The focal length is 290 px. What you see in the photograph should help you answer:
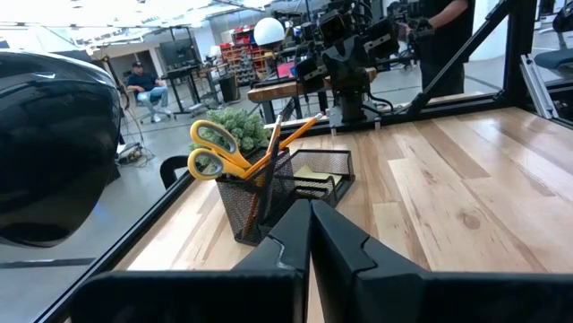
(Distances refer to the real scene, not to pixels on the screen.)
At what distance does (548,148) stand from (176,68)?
493.2 cm

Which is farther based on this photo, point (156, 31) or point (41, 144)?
point (156, 31)

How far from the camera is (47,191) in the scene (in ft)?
0.552

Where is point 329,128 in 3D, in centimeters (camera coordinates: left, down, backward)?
(-10.6, -9.1, -74.7)

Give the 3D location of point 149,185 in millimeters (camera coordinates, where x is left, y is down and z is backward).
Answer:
(1545, 231, -3195)

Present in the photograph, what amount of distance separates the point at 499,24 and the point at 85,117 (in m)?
0.789

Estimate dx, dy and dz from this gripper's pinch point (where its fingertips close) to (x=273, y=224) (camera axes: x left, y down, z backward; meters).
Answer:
(0.029, 0.057, -0.258)

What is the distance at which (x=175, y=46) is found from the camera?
4.503 m

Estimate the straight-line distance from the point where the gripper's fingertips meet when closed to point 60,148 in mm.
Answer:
162

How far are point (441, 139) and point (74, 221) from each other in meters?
0.591

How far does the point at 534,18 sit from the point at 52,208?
831 mm

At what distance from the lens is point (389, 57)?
50.6cm

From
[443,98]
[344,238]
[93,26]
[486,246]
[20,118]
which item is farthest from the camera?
[93,26]

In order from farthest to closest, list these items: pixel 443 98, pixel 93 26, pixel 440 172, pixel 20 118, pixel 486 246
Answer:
1. pixel 93 26
2. pixel 443 98
3. pixel 440 172
4. pixel 486 246
5. pixel 20 118

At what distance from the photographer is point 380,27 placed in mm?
516

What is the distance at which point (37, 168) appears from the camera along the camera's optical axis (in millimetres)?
164

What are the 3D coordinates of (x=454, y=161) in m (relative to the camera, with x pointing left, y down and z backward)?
(-0.276, -0.004, -0.481)

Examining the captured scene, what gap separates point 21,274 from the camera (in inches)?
81.77

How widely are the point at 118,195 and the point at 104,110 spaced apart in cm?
342.4

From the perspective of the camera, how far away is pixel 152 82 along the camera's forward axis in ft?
15.136

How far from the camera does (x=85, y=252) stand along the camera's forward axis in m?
2.187

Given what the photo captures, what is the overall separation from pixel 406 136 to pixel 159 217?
1.699 feet

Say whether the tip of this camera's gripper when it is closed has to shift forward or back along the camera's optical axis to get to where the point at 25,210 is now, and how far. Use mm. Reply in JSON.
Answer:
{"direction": "forward", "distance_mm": 54}

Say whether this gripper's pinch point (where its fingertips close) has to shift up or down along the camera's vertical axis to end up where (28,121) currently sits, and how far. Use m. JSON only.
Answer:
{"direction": "up", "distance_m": 0.043}

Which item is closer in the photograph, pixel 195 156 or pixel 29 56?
pixel 29 56

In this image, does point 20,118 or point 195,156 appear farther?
point 195,156

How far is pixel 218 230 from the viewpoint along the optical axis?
438 mm
